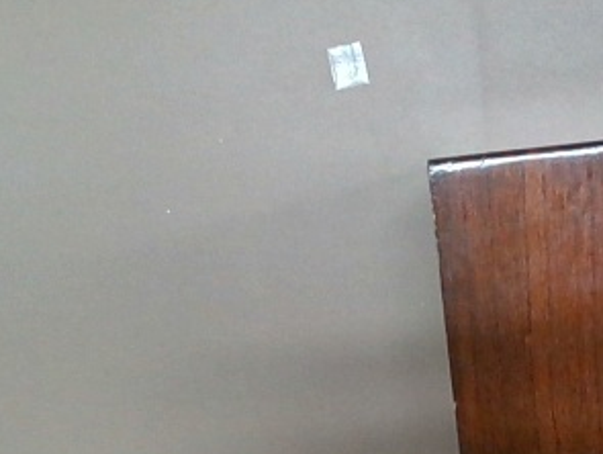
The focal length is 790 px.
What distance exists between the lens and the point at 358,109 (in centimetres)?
56.7

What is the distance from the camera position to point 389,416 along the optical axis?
57.9 centimetres

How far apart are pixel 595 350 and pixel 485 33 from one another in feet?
0.916

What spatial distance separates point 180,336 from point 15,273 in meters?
0.131

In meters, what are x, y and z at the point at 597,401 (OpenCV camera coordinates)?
(0.135, 0.080, 0.343)

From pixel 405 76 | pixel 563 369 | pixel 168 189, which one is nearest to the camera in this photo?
pixel 563 369

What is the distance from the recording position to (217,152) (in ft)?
1.938

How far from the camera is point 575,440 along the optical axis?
347 millimetres

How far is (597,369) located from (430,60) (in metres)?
0.283

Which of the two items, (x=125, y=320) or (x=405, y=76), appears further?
(x=125, y=320)

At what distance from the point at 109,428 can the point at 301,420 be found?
0.146 m

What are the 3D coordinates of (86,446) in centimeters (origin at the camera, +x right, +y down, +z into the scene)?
(-15.8, 16.6, 62.8)

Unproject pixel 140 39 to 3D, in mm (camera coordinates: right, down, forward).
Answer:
(-111, -132, 596)

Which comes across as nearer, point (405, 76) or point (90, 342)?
point (405, 76)

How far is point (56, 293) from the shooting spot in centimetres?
62.4

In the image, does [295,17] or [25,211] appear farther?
[25,211]

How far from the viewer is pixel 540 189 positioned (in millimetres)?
343

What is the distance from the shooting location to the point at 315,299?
58.4 centimetres

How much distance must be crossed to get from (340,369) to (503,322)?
250 mm

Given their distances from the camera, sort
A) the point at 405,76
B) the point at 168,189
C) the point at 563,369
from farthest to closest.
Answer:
the point at 168,189
the point at 405,76
the point at 563,369

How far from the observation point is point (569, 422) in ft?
1.137

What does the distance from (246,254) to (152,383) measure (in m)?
0.121

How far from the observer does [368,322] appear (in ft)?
1.893
